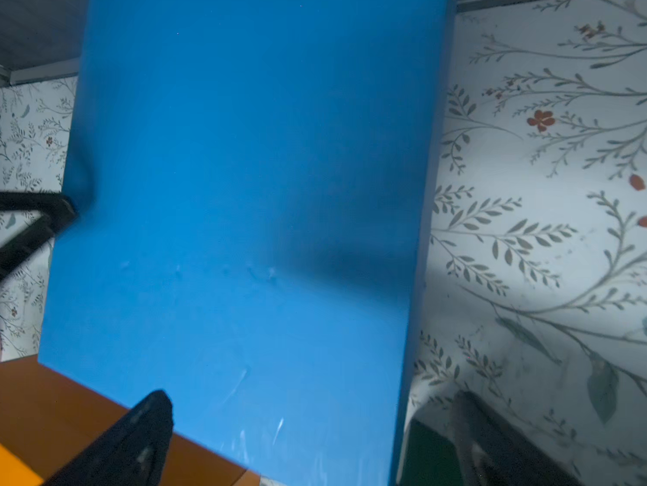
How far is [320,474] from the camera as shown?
0.128 meters

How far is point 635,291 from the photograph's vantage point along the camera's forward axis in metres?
0.187

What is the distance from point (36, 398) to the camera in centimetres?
27.2

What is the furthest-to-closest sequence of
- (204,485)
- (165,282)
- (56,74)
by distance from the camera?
(56,74)
(204,485)
(165,282)

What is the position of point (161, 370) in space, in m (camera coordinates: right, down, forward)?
(-0.092, 0.067, 0.162)

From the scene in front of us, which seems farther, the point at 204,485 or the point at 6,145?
the point at 6,145

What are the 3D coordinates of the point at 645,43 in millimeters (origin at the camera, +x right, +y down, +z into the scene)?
(208, -120, 194)

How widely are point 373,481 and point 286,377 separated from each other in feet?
0.173

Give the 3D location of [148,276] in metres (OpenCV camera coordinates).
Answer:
(-0.104, 0.018, 0.171)

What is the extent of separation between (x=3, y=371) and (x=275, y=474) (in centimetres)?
36.2

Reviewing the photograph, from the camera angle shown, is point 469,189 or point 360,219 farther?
point 469,189

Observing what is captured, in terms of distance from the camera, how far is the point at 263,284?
143 mm

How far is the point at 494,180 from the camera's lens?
0.218 m

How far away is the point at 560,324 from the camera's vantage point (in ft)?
0.650

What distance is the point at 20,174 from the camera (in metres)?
0.441

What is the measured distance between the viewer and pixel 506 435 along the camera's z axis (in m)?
0.079

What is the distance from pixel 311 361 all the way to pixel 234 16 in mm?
177

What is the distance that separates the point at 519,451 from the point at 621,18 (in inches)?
10.63

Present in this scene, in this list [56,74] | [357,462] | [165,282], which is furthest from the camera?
[56,74]

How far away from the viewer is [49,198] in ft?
0.581

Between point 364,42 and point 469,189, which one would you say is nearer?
point 364,42

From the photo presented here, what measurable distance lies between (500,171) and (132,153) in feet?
0.833

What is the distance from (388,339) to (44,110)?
1.940 feet
